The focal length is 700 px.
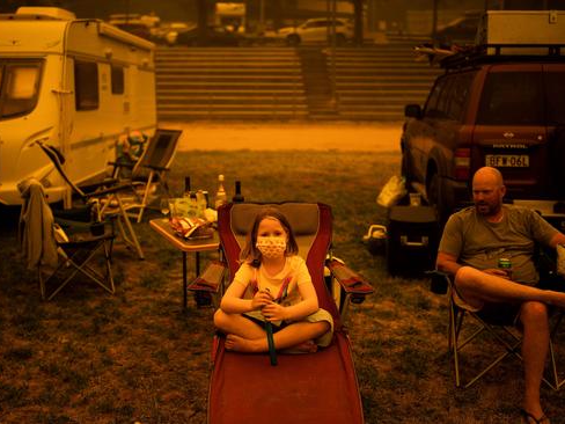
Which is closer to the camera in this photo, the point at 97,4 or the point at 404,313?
the point at 404,313

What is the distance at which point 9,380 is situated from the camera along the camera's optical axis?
4.36 metres

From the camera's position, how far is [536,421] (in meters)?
3.75

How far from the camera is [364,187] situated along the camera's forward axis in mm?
11312

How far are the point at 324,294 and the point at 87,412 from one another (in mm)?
1530

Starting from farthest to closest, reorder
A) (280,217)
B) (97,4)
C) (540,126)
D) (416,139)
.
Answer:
1. (97,4)
2. (416,139)
3. (540,126)
4. (280,217)

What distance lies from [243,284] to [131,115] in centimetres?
873

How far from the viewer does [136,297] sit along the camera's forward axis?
237 inches

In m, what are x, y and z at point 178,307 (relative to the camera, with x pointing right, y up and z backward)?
(-0.85, -0.78, -5.75)

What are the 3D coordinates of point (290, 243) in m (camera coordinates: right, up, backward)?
(0.04, -0.18, -3.92)

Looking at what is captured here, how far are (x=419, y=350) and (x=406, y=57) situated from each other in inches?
1047

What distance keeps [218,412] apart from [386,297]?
9.93 feet

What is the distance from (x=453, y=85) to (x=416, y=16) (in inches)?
1729

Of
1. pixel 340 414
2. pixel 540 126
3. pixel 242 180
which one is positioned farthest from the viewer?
pixel 242 180

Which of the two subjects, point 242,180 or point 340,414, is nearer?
point 340,414

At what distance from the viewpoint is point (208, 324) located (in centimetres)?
534

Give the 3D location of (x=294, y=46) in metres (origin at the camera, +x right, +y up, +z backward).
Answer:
(0.57, 7.79, -33.30)

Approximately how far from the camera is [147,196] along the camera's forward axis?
959 cm

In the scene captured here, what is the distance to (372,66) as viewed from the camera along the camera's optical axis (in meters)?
29.3

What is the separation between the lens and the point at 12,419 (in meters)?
3.87

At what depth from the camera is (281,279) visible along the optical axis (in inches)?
153

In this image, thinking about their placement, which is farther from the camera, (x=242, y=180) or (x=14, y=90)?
(x=242, y=180)

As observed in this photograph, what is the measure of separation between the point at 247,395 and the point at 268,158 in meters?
11.7
